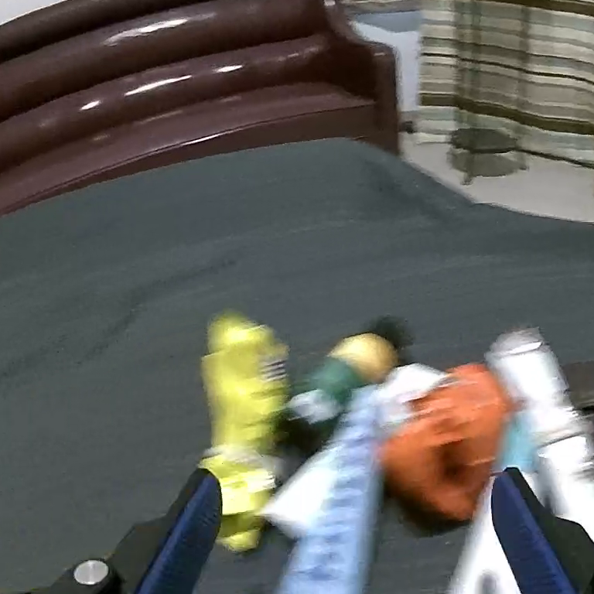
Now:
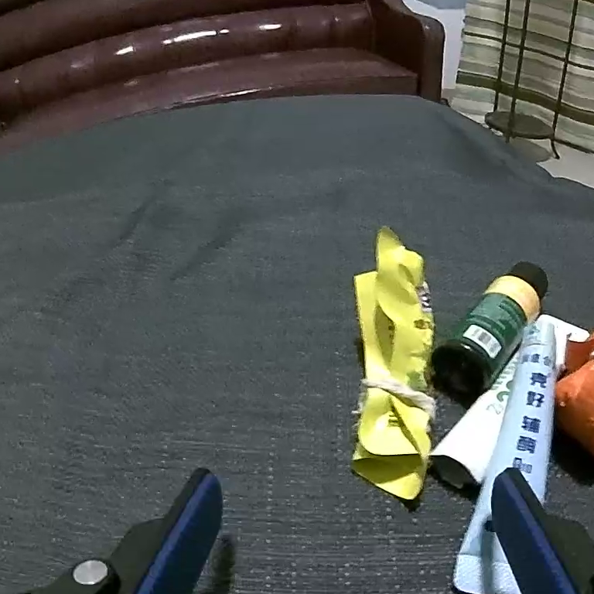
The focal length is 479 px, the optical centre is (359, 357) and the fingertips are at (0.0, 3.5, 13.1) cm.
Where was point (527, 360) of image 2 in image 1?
[356, 420]
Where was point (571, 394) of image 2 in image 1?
[395, 453]
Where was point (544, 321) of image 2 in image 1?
[400, 373]
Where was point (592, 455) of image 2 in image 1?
[420, 509]
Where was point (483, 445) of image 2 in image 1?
[311, 503]
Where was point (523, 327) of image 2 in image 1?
[361, 388]
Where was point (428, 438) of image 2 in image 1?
[270, 495]
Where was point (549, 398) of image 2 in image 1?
[375, 457]
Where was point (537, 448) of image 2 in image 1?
[361, 504]
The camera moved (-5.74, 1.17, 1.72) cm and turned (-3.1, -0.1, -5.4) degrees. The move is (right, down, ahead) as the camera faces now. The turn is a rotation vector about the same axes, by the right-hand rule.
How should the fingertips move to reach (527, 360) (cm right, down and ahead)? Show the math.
Same point in image 1: (356, 420)
Lens distortion: small
Without the rotation = (356, 420) rotated by (3.1, 0.1, 5.4) degrees = (352, 393)
Disparity in x = 352 - 527 = -175 px
Pixels from centre = 352 - 359 = -7 px
Depth = (focal length * move right - pixels from centre * move ahead) / disparity = (479 * (-5.74) - (-7) * 1.72) / (-175) = (-2749.46 - (-12.04)) / (-175) = -2737.42 / (-175) = 15.6 cm
Right of the camera ≈ 5.8 cm
Down from the camera ≈ 0.1 cm
From the fingertips = (right, down, depth) - fingertips = (5.8, 0.1, 15.6) - (0.0, 3.5, 13.1) = (5.8, -3.4, 2.5) cm
Would the fingertips close on that exact spot? no
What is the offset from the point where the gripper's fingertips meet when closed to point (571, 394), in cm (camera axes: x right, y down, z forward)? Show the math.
Same point in image 1: (395, 453)
Lens distortion: too large to triangulate
Depth ≈ 13.5 cm
Right of the camera ≈ 6.4 cm
Down from the camera ≈ 1.1 cm
From the fingertips = (right, down, depth) - fingertips = (6.4, 1.1, 13.5) - (0.0, 3.5, 13.1) = (6.4, -2.4, 0.4) cm
Would the fingertips close on that exact spot? no
